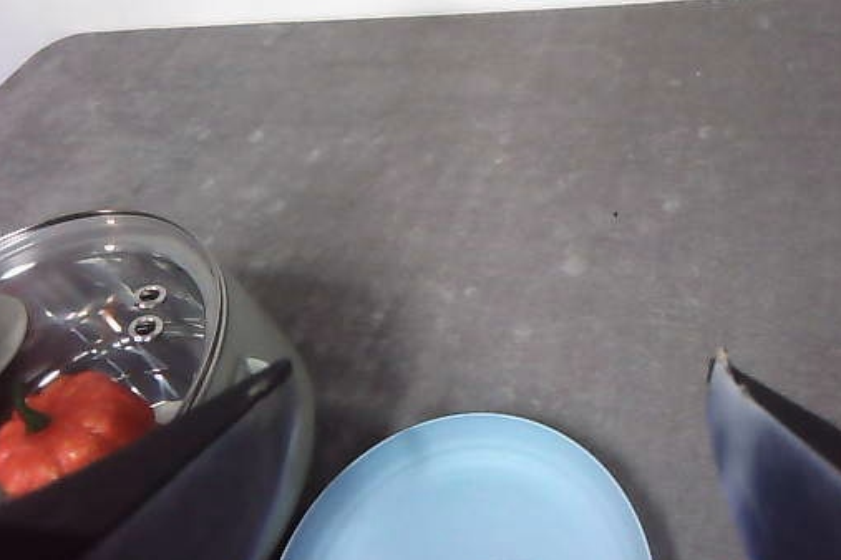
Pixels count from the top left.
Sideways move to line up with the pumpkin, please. left 223 mm
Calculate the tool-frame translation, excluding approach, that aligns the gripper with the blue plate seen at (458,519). left 24 mm and down 228 mm
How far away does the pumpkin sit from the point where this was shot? 386 mm
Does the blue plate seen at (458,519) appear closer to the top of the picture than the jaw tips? no
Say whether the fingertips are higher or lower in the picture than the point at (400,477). higher
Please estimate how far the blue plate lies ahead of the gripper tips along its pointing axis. 217 mm
